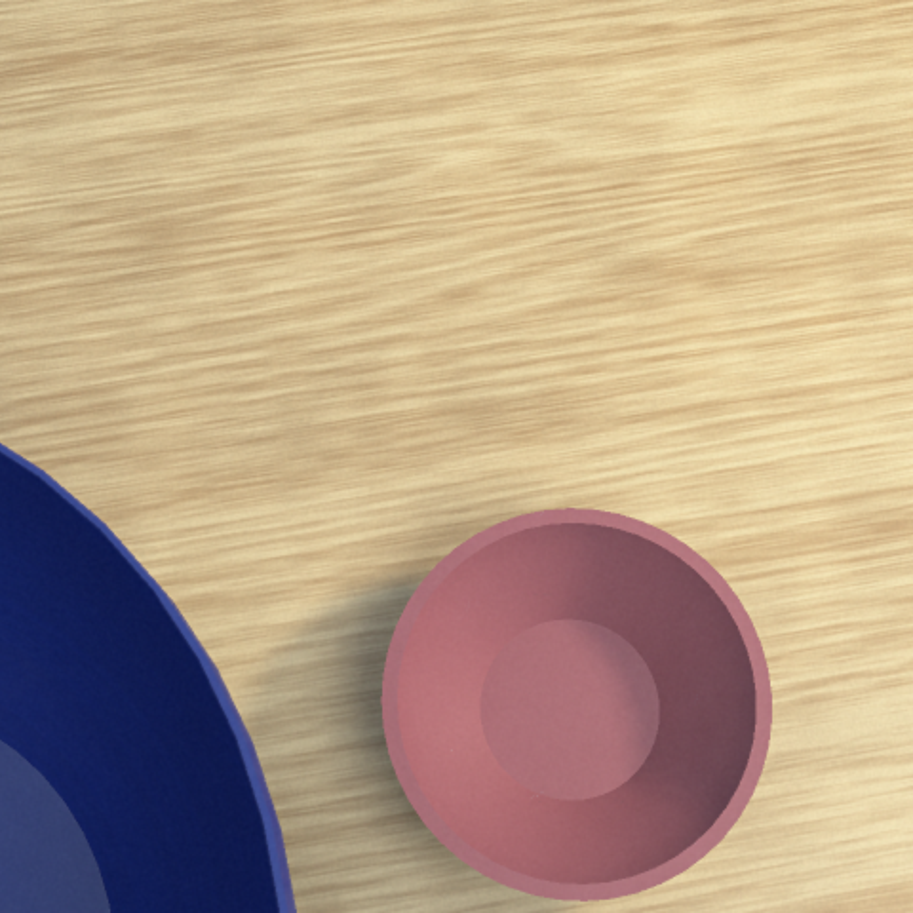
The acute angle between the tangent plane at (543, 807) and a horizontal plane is 42°.
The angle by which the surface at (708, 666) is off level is 47°.
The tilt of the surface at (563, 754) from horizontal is 0°.
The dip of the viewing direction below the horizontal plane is 74°.
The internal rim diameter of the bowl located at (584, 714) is 7.7 centimetres.
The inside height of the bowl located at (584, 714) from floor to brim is 2.0 centimetres.
